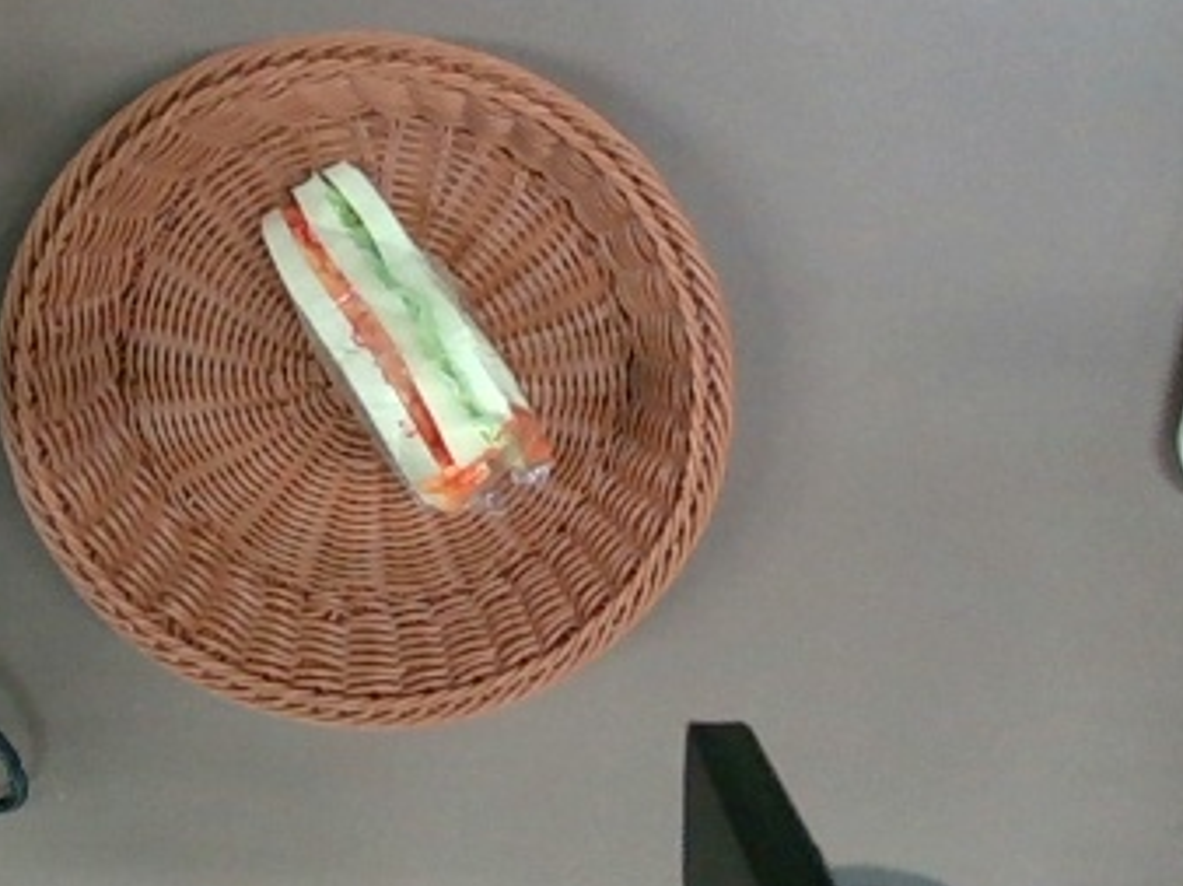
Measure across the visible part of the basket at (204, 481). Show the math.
Physical size ≈ 28.6 cm
Opposite edges: (364, 36), (364, 723)
Size in the image = 723 - 36 = 687 px
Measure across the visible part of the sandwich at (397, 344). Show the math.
Physical size ≈ 5.1 cm
Opposite edges: (345, 380), (461, 302)
Size in the image = √((461 - 345)² + (380 - 302)²) = 140 px
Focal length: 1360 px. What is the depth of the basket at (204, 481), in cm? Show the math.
Distance from the camera = focal length · physical size / size in the image = 1360 · 28.6 / 687 = 56.6 cm
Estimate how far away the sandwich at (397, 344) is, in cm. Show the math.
Distance from the camera = focal length · physical size / size in the image = 1360 · 5.1 / 140 = 49.5 cm
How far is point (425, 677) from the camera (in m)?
0.582
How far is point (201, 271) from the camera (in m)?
0.571
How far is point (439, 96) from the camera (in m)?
0.526
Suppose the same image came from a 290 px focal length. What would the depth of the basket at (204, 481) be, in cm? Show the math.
Distance from the camera = focal length · physical size / size in the image = 290 · 28.6 / 687 = 12.1 cm
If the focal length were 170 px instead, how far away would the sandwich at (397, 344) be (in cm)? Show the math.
Distance from the camera = focal length · physical size / size in the image = 170 · 5.1 / 140 = 6.2 cm
